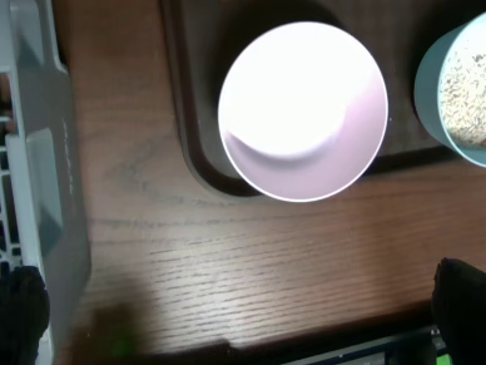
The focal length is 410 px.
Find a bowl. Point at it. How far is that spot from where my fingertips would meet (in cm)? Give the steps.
Where the fingertips would meet: at (228, 285), depth ≈ 9.5 cm
Bowl: at (303, 107), depth ≈ 31.3 cm
Forward = object depth − fingertip depth = 31.3 − 9.5 = 21.8 cm
Right of the fingertips ≈ 5.5 cm
Down from the fingertips ≈ -6.0 cm
Total distance = √(forward² + right² + down²) = √(21.8² + 5.5² + (-6.0)²) = 23.3 cm
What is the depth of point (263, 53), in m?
0.28
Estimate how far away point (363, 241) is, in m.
0.35
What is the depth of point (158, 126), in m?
0.30
